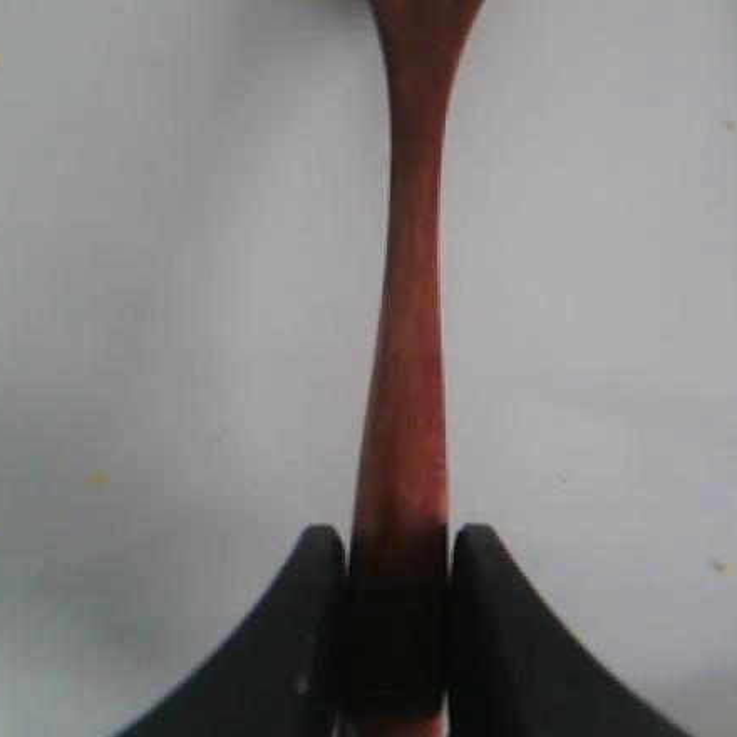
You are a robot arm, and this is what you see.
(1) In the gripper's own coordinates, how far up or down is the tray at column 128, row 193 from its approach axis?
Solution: 5.0 cm up
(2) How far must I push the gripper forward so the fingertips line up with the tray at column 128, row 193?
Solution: about 4.1 cm
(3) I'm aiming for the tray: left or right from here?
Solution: left
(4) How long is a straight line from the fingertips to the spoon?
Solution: about 2.0 cm
